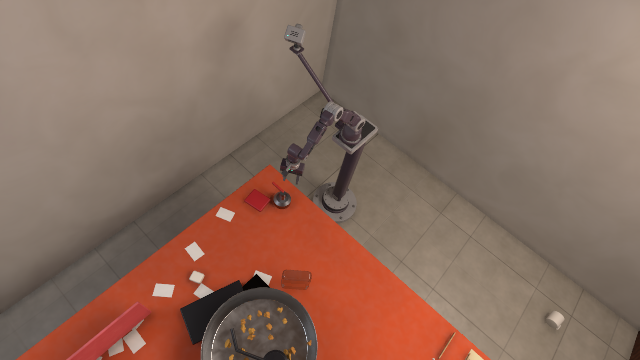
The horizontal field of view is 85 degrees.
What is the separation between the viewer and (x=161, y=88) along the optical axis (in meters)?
1.998

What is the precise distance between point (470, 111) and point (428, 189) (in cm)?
82.0

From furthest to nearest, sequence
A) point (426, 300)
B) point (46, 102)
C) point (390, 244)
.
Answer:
point (390, 244) > point (426, 300) > point (46, 102)

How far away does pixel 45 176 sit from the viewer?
1.797 meters

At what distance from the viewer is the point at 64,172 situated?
186.9cm

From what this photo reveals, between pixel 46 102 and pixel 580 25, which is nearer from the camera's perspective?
pixel 46 102

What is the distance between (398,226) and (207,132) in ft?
5.465

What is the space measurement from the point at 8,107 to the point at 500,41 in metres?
2.516

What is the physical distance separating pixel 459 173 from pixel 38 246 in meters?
3.001

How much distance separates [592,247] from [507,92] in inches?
51.54

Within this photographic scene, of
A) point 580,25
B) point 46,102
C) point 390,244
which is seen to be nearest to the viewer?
point 46,102

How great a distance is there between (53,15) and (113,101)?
1.671ft

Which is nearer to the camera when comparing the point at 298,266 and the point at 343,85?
the point at 298,266

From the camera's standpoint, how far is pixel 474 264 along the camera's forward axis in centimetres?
278.7

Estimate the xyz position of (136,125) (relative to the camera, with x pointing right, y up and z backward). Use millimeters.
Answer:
(-1062, 315, -2035)

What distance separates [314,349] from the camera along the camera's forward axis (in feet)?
5.117

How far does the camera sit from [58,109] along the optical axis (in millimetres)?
1620

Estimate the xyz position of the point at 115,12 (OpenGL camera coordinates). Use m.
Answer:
(-0.891, 0.730, -1.532)

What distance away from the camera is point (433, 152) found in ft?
9.913

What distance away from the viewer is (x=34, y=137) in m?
1.620

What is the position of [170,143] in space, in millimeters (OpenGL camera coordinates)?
(-1003, 245, -2359)

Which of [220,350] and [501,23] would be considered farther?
[501,23]

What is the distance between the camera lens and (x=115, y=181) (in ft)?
7.215
